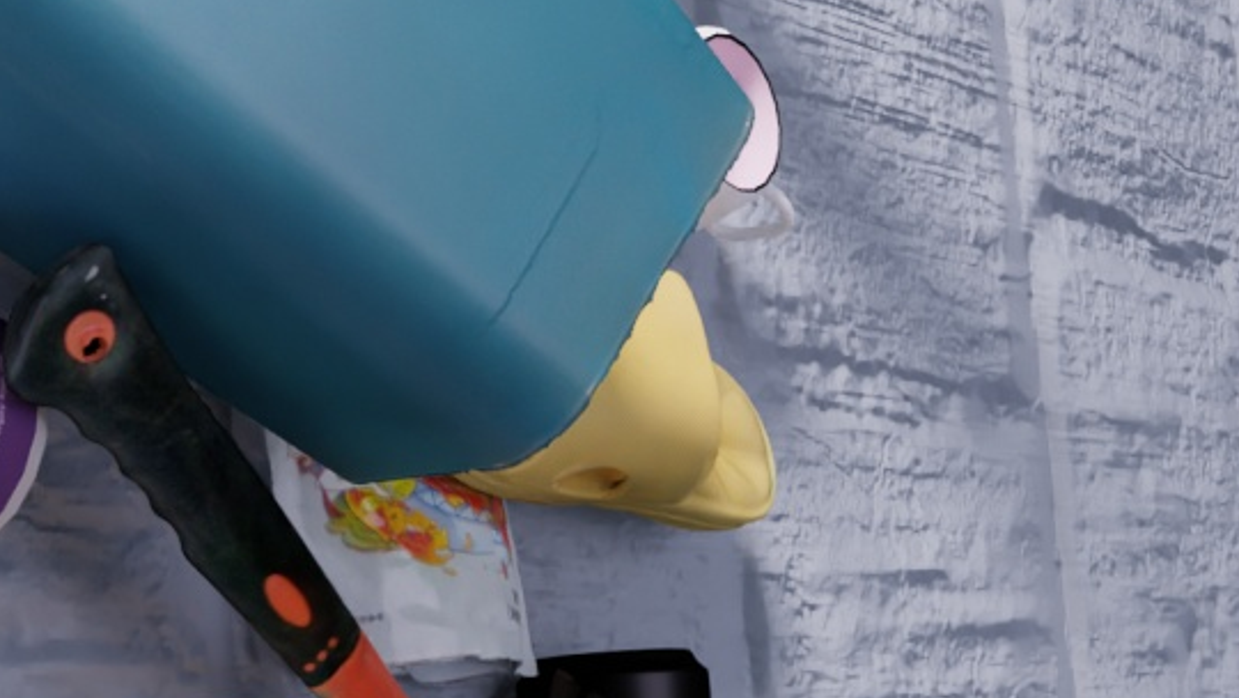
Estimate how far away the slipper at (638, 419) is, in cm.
85.6
